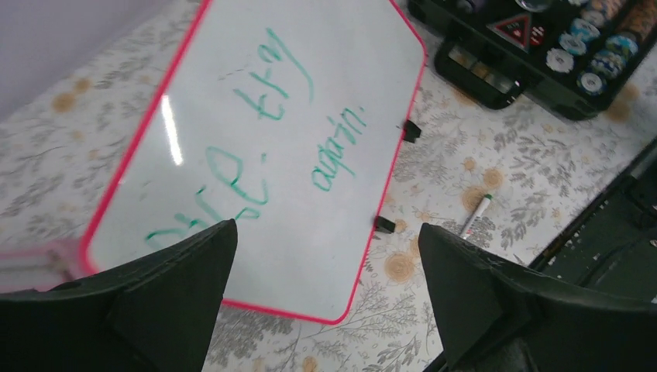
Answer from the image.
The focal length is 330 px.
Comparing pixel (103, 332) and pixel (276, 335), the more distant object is pixel (276, 335).
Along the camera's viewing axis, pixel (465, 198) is 0.48 m out.
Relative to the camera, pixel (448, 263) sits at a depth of 0.11 m.
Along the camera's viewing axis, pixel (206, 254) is 0.12 m out.
